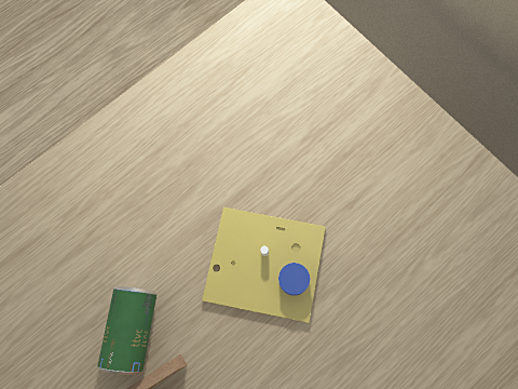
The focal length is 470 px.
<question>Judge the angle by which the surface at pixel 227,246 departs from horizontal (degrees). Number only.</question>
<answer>0</answer>
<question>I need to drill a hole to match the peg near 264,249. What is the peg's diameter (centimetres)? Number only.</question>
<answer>1.2</answer>
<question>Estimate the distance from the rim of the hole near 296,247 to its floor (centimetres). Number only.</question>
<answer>0.3</answer>
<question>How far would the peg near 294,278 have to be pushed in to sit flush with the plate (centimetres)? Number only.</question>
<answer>2.4</answer>
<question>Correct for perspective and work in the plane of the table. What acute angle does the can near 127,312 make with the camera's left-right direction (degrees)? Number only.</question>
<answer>83</answer>
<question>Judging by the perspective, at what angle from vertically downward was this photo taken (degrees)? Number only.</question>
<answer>16</answer>
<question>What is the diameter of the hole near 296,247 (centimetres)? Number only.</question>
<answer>1.5</answer>
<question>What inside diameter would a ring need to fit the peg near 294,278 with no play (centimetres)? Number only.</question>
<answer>4.9</answer>
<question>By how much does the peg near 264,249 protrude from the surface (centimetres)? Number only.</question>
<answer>2.6</answer>
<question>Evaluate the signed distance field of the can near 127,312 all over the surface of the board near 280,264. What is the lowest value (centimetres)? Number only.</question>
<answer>7.0</answer>
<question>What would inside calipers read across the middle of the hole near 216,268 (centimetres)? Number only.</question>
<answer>1.3</answer>
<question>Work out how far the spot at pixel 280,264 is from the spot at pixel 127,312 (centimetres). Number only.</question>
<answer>24.4</answer>
